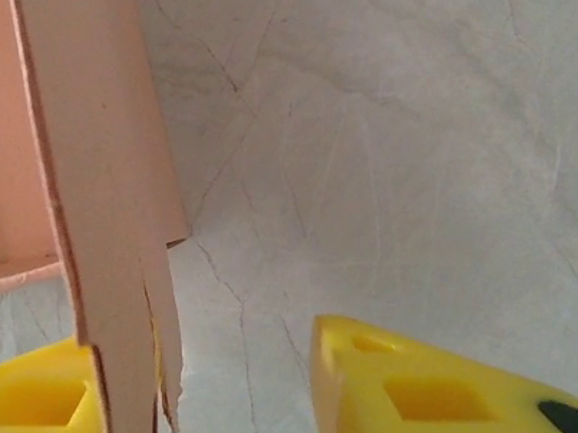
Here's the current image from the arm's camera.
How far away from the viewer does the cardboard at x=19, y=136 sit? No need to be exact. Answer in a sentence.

It's about 24cm away.

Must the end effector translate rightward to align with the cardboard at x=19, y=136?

No.

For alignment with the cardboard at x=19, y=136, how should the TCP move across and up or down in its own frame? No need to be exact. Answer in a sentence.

Move 9cm to the left and 4cm down.

